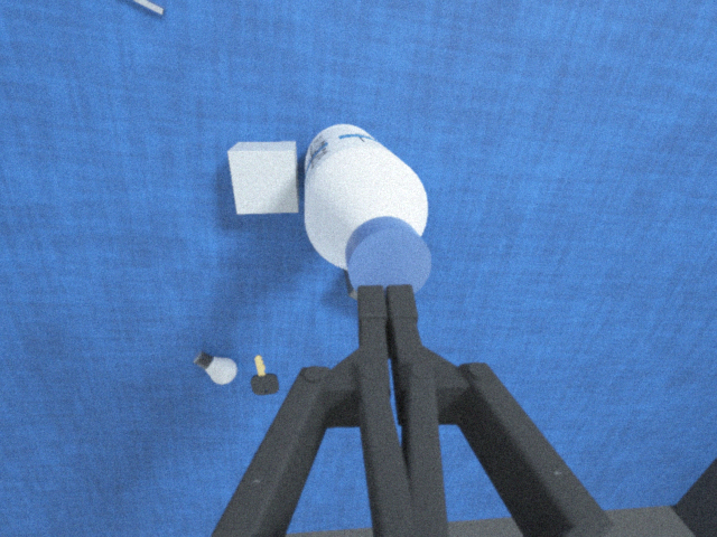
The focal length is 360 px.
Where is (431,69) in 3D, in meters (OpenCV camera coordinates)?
(0.054, -0.146, 0.263)

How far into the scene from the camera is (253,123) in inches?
10.40

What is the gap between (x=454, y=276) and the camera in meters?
0.349

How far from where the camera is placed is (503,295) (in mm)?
367

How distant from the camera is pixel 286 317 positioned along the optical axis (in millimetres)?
345

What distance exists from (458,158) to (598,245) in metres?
0.179

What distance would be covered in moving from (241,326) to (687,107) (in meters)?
0.436

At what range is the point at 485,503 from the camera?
1.794ft

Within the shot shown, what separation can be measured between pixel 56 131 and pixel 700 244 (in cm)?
58.3

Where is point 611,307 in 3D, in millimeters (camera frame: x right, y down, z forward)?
(279, 43, 394)

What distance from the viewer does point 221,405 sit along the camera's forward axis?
1.269 ft

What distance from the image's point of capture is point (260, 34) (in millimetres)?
240

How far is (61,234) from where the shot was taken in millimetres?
283

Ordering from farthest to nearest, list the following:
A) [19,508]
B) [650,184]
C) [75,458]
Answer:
[19,508], [75,458], [650,184]

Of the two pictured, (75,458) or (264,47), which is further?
(75,458)

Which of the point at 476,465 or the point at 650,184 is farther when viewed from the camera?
the point at 476,465

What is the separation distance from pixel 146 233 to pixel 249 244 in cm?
8.1
